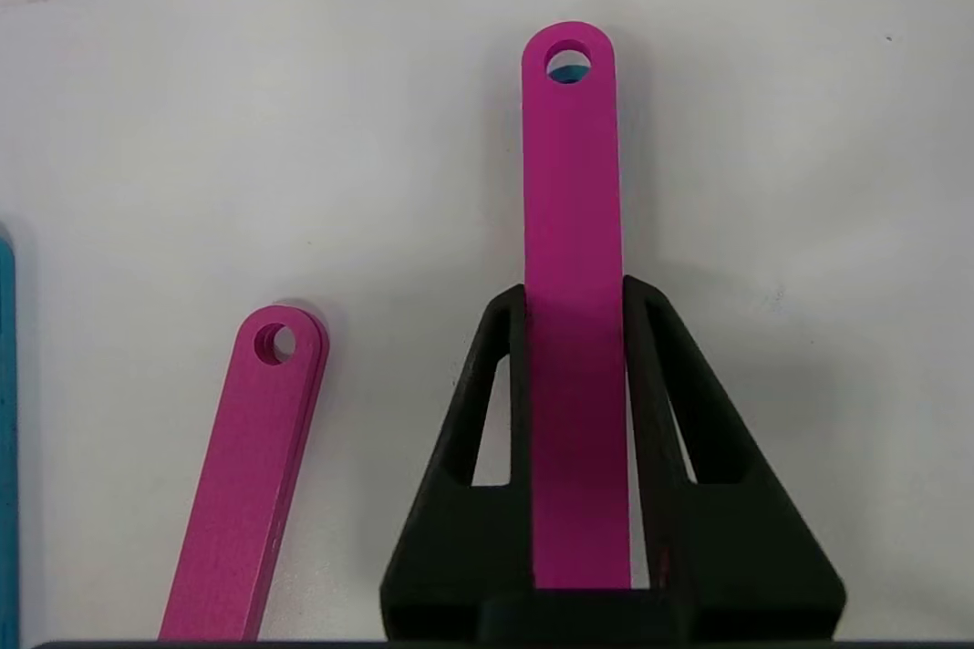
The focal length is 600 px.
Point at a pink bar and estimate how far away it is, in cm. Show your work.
Pixel: (568, 158)
Edge pixels: (526, 307), (622, 303)
Size in the image = √((622 − 526)² + (307 − 303)²) = 96 px
Physical size ≈ 1.9 cm
Depth = focal length × physical size / size in the image = 600 × 1.9 / 96 = 11.9 cm
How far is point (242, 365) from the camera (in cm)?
12.7
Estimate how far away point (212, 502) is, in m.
0.124
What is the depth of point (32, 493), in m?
0.136
